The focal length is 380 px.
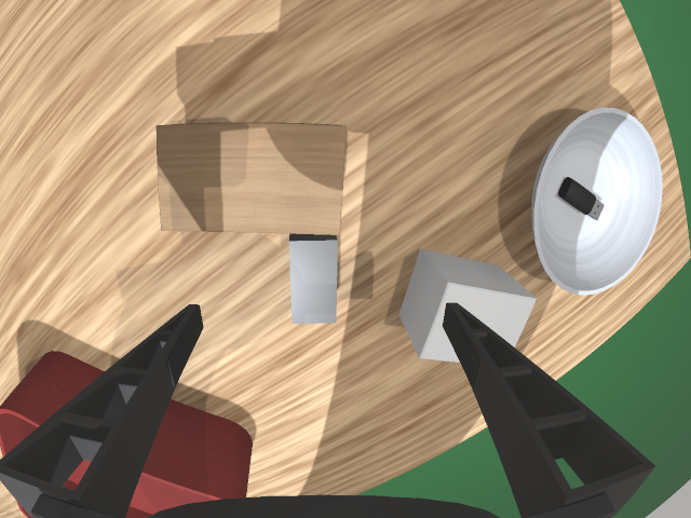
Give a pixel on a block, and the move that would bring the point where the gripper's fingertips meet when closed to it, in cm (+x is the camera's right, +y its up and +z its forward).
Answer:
(313,277), offset (-0.8, 1.2, 5.6)

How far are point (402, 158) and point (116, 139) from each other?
0.531 ft

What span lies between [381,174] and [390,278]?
6.3cm

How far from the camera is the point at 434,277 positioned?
0.193m

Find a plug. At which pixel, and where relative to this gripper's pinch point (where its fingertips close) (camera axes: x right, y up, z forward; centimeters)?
[580, 198], offset (15.8, 6.0, 7.1)

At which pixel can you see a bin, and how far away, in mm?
[174,457], 202 mm

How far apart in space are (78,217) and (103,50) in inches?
4.04

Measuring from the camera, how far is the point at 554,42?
184 mm

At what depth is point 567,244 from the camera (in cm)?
22.7

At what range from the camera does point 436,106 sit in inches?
7.60

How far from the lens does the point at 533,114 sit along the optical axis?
200 millimetres

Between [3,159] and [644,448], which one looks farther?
[644,448]

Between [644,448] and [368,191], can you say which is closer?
[368,191]

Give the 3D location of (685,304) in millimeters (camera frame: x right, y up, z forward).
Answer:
(1598, -210, 1264)

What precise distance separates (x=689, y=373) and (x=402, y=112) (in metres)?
2.467

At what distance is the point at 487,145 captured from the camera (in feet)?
0.668

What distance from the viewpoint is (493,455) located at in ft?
4.583

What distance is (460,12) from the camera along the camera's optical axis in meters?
0.174

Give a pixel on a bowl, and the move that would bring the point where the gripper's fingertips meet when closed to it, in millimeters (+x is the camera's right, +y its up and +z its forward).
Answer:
(617, 182), offset (199, 74, 77)

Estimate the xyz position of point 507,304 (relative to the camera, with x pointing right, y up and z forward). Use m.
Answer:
(0.085, -0.024, 0.185)
